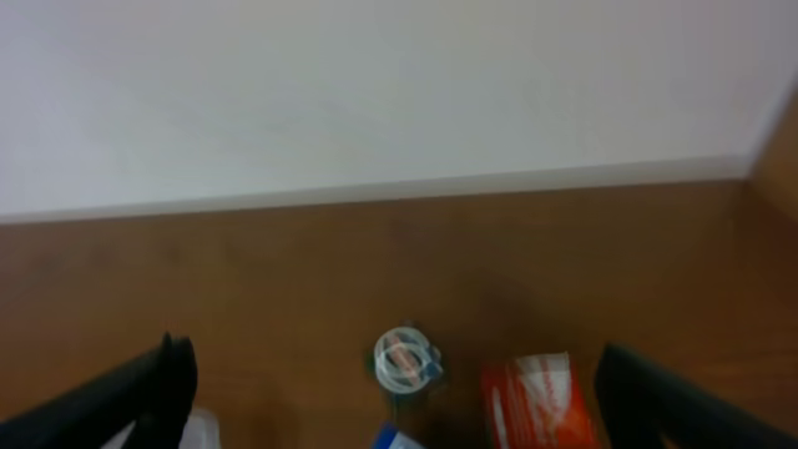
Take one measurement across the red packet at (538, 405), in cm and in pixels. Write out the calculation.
True size ≈ 8.3 cm
Edges: (487, 415), (582, 398)
Size in pixels = √((582 − 487)² + (415 − 398)²) = 97 px
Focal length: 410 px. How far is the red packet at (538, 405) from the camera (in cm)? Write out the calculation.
Distance = focal length × true size / size in pixels = 410 × 8.3 / 97 = 35.1 cm
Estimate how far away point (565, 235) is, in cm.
53.7
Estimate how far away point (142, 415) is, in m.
0.077
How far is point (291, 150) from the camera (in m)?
0.586
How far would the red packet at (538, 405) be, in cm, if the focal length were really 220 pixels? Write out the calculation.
Distance = focal length × true size / size in pixels = 220 × 8.3 / 97 = 18.8 cm
